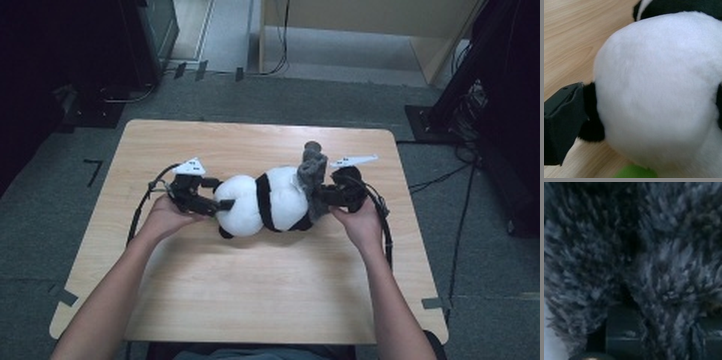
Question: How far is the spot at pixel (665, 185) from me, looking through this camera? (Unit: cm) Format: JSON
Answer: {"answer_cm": 7}

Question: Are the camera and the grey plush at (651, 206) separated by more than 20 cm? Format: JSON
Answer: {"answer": false}

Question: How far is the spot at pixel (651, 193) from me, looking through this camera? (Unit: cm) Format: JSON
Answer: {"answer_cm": 8}

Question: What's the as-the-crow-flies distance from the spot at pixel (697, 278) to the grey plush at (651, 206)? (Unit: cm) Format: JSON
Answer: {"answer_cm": 2}

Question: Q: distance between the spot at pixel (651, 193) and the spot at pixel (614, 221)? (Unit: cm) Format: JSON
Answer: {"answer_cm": 1}

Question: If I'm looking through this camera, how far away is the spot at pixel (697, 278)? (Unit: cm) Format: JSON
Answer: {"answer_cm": 8}

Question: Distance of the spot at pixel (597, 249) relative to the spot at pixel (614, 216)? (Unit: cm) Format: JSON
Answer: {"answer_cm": 1}

